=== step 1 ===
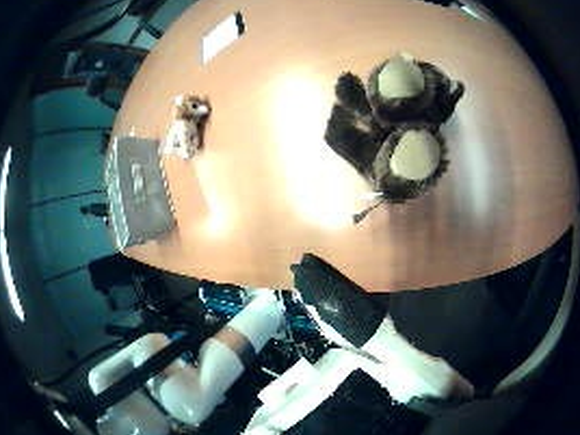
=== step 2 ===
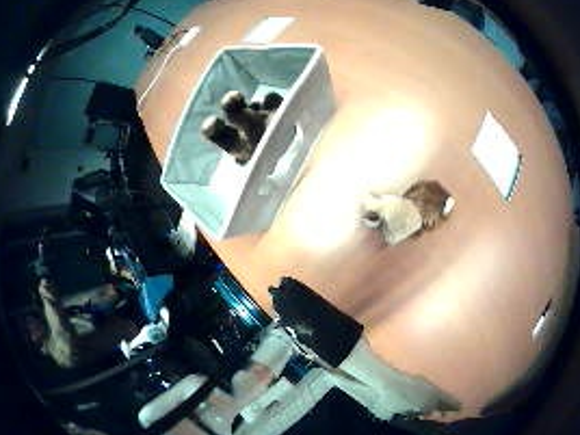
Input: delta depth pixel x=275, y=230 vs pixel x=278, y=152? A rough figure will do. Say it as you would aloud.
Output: fifteen centimetres
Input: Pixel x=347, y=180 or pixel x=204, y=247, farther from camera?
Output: pixel x=204, y=247
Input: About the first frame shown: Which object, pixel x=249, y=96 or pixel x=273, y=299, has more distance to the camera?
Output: pixel x=273, y=299
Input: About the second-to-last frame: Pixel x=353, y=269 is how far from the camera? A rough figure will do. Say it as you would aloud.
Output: twenty-six centimetres
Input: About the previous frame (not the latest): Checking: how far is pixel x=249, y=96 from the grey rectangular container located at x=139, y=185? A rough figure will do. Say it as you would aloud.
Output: forty-one centimetres
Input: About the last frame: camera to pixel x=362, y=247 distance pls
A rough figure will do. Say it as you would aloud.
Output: thirty-one centimetres
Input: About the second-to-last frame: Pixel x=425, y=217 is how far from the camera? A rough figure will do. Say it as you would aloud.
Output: twenty centimetres
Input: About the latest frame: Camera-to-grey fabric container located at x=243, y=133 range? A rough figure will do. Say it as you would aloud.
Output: thirty centimetres
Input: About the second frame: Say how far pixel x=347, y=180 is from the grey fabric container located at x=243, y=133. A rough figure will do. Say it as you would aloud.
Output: twenty-three centimetres
